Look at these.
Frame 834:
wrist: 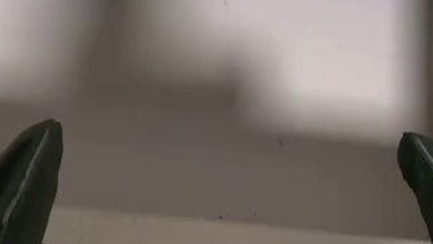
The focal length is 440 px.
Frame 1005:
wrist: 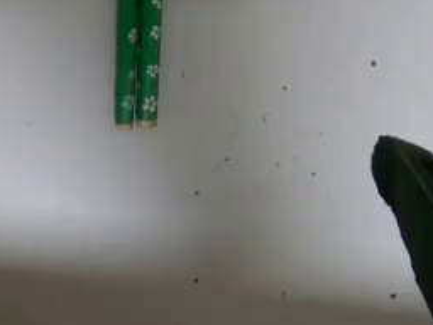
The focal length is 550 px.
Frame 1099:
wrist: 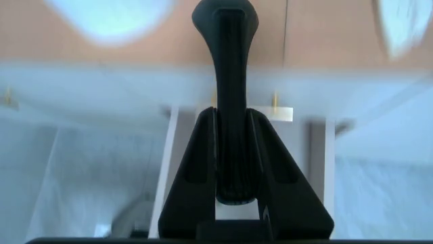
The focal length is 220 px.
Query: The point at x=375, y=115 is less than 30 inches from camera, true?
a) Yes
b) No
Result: a
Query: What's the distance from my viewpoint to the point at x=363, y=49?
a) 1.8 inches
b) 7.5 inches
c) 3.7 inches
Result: b
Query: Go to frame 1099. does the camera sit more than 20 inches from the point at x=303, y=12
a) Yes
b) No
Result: b
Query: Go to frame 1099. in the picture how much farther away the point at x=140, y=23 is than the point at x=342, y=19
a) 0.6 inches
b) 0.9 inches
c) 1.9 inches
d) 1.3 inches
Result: c
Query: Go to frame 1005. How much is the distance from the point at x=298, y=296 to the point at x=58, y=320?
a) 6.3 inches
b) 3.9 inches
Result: b
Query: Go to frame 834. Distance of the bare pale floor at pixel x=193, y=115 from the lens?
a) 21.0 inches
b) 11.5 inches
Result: b
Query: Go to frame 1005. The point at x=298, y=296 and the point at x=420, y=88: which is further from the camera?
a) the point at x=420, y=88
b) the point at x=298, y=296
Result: b
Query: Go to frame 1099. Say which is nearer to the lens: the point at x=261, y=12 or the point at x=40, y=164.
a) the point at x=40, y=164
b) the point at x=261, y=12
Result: b
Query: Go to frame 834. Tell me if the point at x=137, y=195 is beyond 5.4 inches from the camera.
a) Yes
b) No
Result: a
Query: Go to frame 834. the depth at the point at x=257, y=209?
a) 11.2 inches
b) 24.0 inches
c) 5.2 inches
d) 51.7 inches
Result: a
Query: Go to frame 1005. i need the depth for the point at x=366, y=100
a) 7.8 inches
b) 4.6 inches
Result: a
